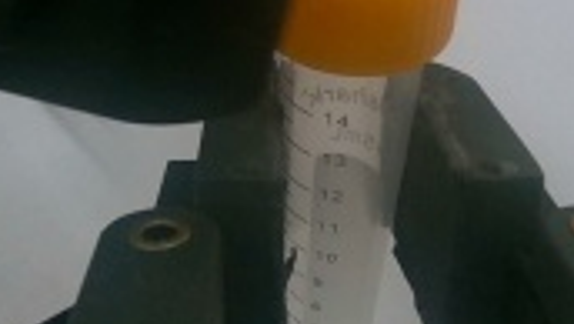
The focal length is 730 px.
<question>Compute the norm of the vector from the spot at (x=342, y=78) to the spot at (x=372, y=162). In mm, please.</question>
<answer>14 millimeters.</answer>
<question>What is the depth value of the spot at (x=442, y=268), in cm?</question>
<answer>8.1 centimeters.</answer>
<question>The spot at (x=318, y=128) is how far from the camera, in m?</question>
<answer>0.076 meters.</answer>
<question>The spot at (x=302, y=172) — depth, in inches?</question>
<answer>3.2 inches.</answer>
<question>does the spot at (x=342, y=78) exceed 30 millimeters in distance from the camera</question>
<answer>Yes.</answer>
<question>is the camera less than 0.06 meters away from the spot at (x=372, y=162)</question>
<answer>No.</answer>
